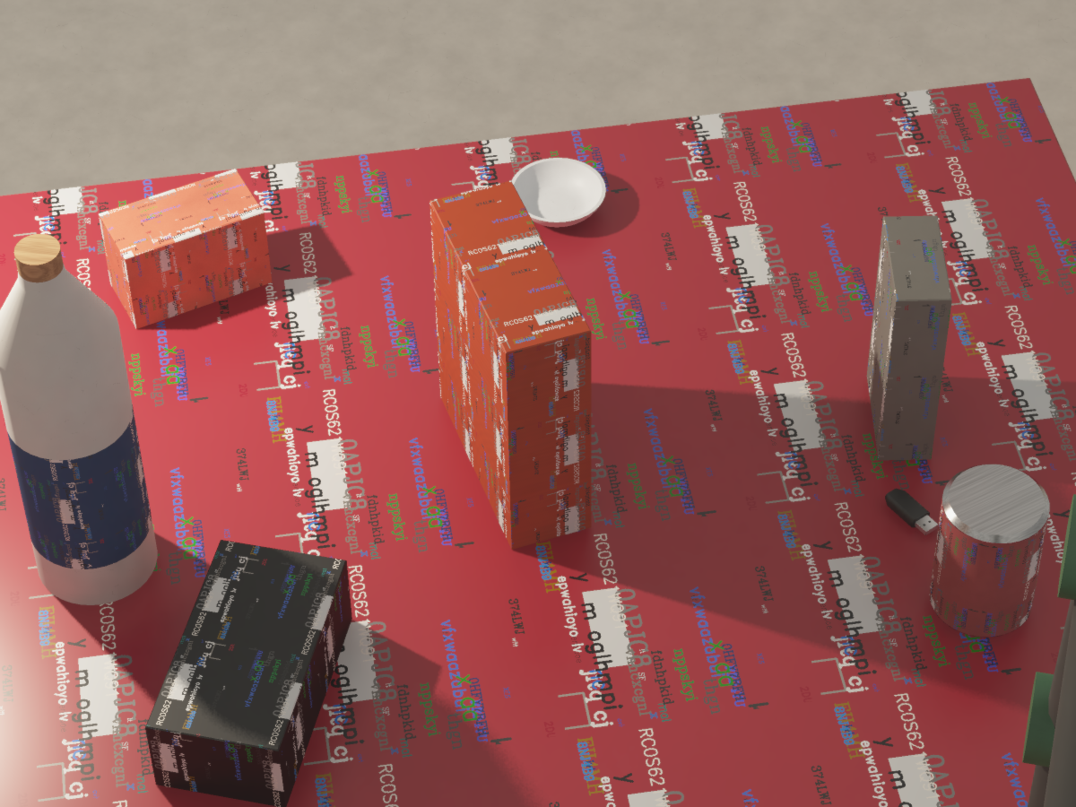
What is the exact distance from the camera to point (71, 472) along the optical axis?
6.293ft

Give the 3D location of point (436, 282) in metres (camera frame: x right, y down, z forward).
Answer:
(-0.075, -0.090, 2.064)

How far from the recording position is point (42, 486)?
6.345ft

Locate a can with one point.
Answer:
[988,550]

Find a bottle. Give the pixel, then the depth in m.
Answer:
(73, 432), 1.891 m

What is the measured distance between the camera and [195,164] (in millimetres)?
3786

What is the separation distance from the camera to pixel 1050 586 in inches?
79.58

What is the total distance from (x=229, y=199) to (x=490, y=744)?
0.528 m

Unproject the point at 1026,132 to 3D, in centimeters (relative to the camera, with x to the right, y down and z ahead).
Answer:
(41.4, -23.0, 236.9)

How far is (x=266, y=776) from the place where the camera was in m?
1.871

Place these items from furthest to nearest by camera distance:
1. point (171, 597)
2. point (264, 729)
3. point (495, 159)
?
point (495, 159) → point (171, 597) → point (264, 729)

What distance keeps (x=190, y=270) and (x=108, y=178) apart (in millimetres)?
1609

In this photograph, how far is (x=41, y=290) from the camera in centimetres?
183.3

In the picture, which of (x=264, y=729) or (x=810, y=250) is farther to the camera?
(x=810, y=250)

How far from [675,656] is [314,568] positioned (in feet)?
0.865

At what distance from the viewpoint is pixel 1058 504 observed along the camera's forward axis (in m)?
2.076

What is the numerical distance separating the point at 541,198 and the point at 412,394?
0.242m

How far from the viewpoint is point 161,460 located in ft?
6.952

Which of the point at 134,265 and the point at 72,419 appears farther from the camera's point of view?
the point at 134,265
